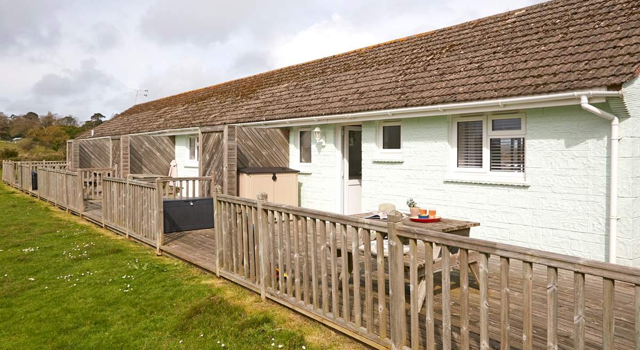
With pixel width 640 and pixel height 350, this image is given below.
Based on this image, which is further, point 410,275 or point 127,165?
point 127,165

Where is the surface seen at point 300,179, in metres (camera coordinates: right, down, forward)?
(-0.52, 0.11, 11.47)

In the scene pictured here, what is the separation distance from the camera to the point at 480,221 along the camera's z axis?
763 cm

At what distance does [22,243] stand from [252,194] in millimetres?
4614

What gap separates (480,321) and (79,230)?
9.70m

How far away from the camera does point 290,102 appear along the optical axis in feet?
38.3

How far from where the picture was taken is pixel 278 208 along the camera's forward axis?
15.9 ft

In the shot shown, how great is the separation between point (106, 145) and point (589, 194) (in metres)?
19.7

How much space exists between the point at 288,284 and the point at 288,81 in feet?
33.1

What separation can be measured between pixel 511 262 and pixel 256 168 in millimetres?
6014

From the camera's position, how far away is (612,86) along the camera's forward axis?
5.82 m

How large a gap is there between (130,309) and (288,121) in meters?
6.55

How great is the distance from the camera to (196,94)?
20.6 m

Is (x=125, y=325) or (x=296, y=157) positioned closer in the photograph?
(x=125, y=325)

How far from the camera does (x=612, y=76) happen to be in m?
5.86

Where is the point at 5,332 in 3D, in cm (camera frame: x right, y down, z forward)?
(-320, 160, 447)

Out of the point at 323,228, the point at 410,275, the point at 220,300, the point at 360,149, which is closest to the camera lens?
the point at 410,275

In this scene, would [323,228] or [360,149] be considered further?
[360,149]

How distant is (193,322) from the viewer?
463 centimetres

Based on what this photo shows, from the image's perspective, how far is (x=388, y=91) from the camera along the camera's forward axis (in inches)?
365

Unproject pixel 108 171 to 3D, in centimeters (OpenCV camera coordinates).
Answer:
(-762, -12, 1580)

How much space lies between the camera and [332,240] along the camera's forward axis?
422 centimetres

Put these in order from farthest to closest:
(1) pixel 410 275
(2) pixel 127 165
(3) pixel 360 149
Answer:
(2) pixel 127 165 > (3) pixel 360 149 > (1) pixel 410 275
